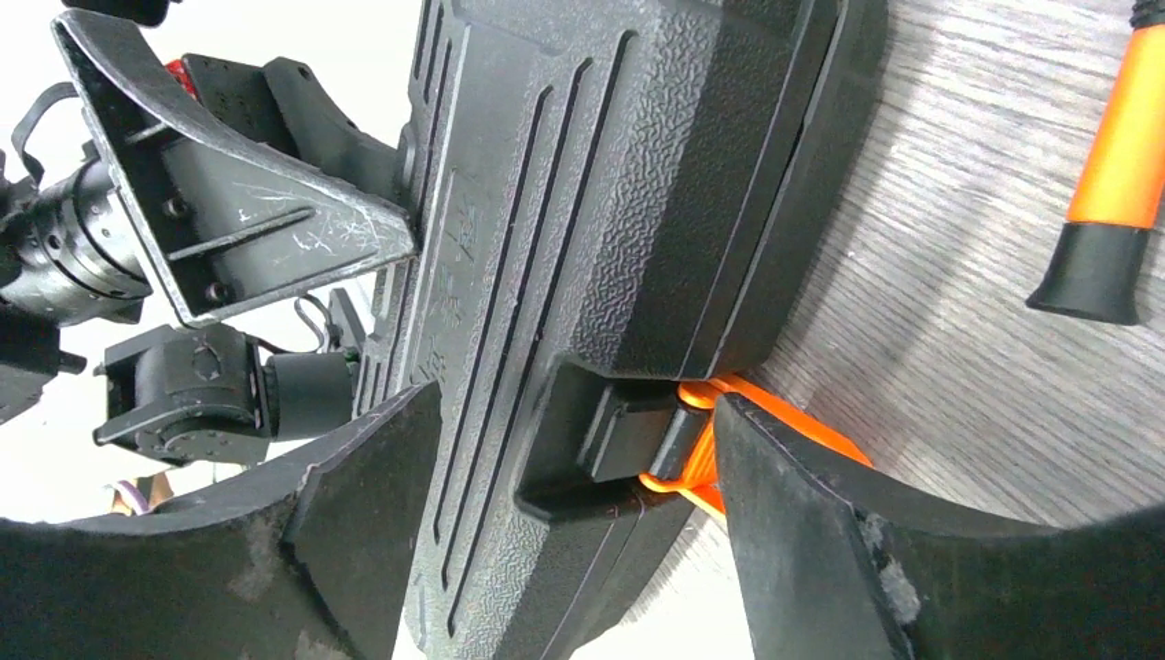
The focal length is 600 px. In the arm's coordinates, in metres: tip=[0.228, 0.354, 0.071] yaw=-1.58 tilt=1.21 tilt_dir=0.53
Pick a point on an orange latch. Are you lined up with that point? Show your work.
Orange latch: at (697, 487)
Spot straight below the gripper: (573, 399)
Gap right in the image ≈ 0.009 m
Gap up in the image ≈ -0.025 m
Image right, in the arm's axes = (cos(yaw), sin(yaw)) = (cos(-1.58), sin(-1.58)) = (-0.009, -1.000)
Image up, in the arm's axes = (-sin(yaw), cos(yaw)) = (1.000, -0.009)
Move = gap right × image right + gap up × image up = 0.009 × (-0.009, -1.000) + (-0.025) × (1.000, -0.009) = (-0.025, -0.009) m
New position = tip + move = (0.228, 0.354) + (-0.025, -0.009) = (0.203, 0.345) m
Distance to move = √((-0.025)² + (-0.009)²) = 0.027 m
Lined up (within 0.02 m)? 0.027 ≥ 0.02, so no
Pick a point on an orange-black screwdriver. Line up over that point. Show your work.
Orange-black screwdriver: at (1086, 289)
Spot straight below the gripper: (573, 399)
Gap right in the image ≈ 0.093 m
Gap up in the image ≈ 0.022 m
Image right, in the arm's axes = (cos(yaw), sin(yaw)) = (cos(-1.58), sin(-1.58)) = (-0.009, -1.000)
Image up, in the arm's axes = (-sin(yaw), cos(yaw)) = (1.000, -0.009)
Move = gap right × image right + gap up × image up = 0.093 × (-0.009, -1.000) + 0.022 × (1.000, -0.009) = (0.021, -0.093) m
New position = tip + move = (0.228, 0.354) + (0.021, -0.093) = (0.249, 0.261) m
Distance to move = √(0.021² + (-0.093)²) = 0.095 m
Lined up already (within 0.02 m)? 0.095 ≥ 0.02, so no
